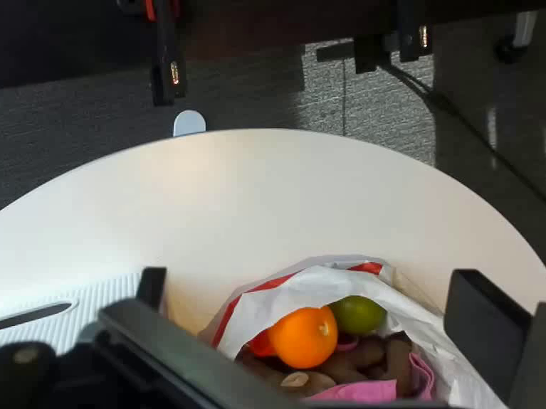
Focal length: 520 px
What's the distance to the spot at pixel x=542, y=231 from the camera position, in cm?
164.0 centimetres

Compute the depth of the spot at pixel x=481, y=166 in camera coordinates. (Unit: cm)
154.5 centimetres

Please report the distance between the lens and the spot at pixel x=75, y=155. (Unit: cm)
128.0 centimetres

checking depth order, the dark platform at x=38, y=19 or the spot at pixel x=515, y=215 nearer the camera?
the dark platform at x=38, y=19

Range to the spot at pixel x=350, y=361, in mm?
583 millimetres

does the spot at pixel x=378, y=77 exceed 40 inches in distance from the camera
yep

